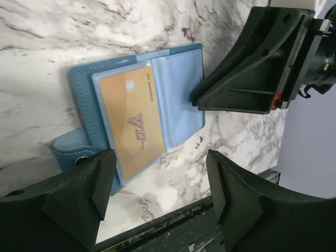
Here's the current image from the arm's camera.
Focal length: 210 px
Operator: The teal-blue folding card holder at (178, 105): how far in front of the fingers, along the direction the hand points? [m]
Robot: 0.074
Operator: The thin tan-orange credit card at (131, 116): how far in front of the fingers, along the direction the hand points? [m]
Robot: 0.033
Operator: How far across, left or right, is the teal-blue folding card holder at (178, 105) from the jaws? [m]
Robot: 0.016 to the right
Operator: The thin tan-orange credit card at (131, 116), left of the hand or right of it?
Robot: left
